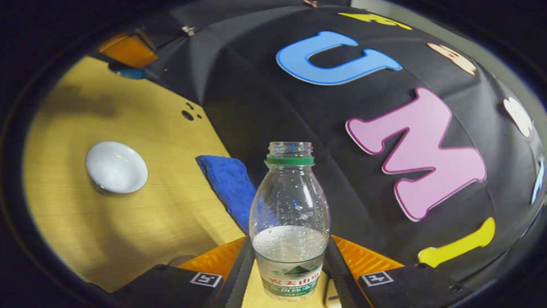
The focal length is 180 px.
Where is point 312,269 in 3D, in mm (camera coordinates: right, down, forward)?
(28, 94, 108)

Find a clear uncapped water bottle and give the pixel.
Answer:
(289, 214)

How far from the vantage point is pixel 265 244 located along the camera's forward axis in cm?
10.9

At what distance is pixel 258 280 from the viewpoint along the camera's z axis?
0.24 meters

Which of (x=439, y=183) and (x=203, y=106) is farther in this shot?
(x=203, y=106)

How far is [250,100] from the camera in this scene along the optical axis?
25.57 inches

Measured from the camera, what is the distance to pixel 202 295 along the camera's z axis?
51 mm

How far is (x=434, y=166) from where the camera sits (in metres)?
0.36

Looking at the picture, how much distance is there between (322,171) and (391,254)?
1.134 feet

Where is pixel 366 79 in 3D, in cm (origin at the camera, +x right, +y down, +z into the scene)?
(27.3, -27.1, 47.3)

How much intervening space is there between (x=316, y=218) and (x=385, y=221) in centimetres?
41.5

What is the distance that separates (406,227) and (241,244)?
0.47m

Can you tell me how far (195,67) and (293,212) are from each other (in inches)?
33.21

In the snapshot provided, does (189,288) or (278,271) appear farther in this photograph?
(278,271)

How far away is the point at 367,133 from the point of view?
1.493 feet

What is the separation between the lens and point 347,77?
1.634ft

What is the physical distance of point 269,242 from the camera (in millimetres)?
108
